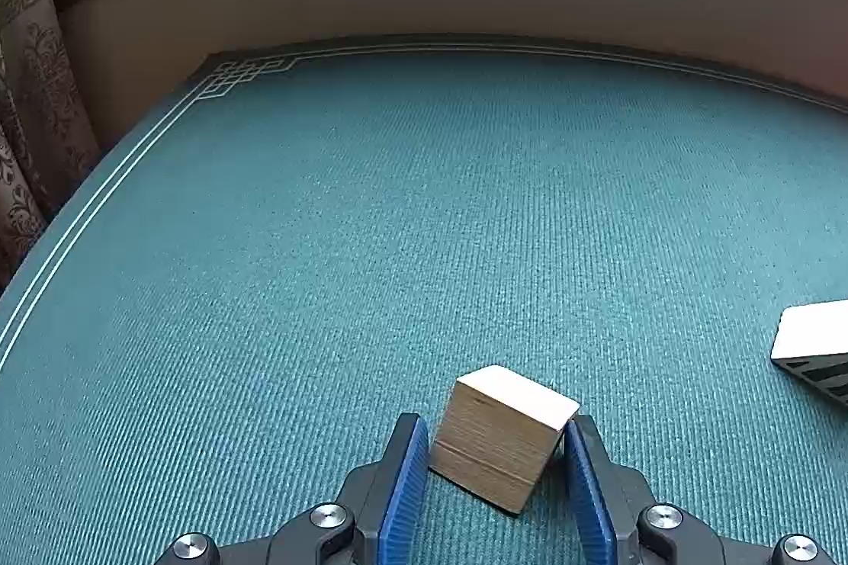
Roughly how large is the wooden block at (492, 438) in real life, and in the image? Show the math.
Real size ≈ 3.4 cm
Edge pixels: (466, 489), (525, 378)
Apparent size = √((525 - 466)² + (489 - 378)²) = 126 px
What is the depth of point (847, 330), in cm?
13.0
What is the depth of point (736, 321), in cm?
16.0
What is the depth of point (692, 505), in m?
0.117
